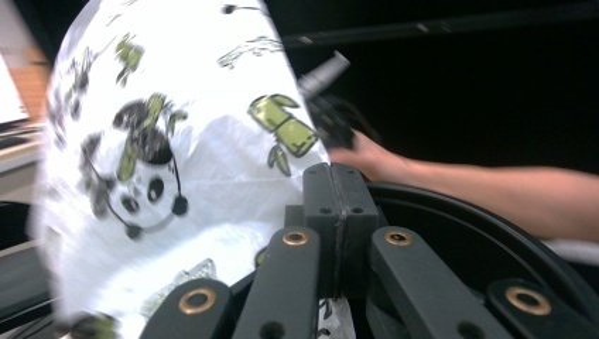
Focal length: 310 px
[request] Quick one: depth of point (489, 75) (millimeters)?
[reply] 1023 mm
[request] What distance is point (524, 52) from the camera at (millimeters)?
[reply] 967 mm
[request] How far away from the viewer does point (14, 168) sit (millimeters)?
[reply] 1275 mm
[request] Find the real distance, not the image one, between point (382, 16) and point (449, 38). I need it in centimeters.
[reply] 23.8 cm
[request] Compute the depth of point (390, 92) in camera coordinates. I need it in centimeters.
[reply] 114.8 cm
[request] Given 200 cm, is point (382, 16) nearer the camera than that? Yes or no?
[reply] yes
